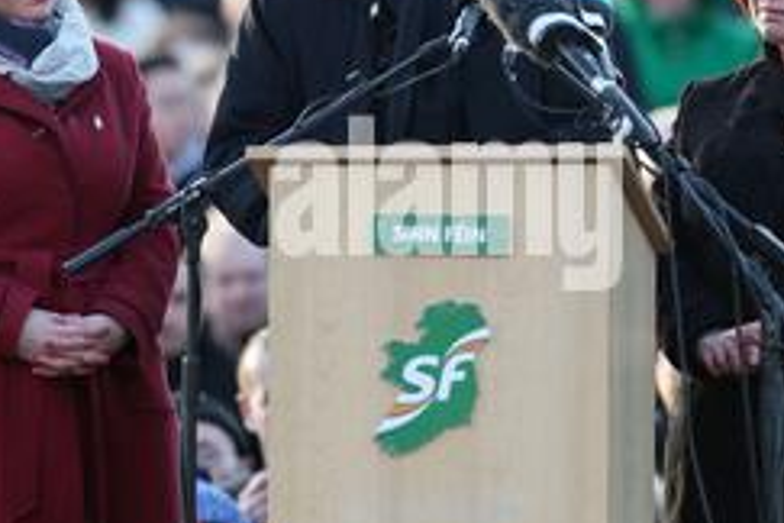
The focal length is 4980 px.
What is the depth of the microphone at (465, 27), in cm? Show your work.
Edges: (474, 2), (453, 57)
Actual size across the view ≈ 11.5 cm
Apparent size = √((474 − 453)² + (57 − 2)²) = 59 px
Distance = focal length × actual size ÷ apparent size = 4980 × 11.5 ÷ 59 = 970.7 cm
